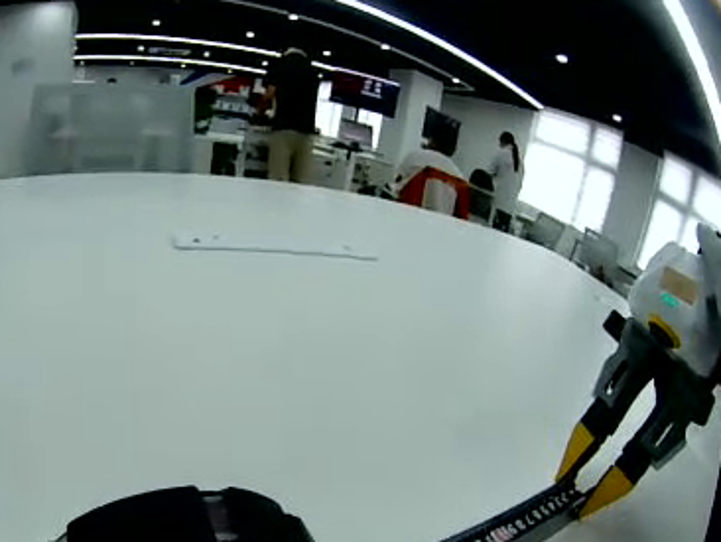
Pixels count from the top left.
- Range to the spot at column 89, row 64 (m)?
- Roughly 4.922 m.
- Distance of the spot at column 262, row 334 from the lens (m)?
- 0.330 m or so.
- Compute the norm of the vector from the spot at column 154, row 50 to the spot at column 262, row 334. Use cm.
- Around 675.1 cm.
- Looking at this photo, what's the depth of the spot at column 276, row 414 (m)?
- It's 0.241 m away.
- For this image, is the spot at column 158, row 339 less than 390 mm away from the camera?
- Yes.
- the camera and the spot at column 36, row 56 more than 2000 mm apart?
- Yes.
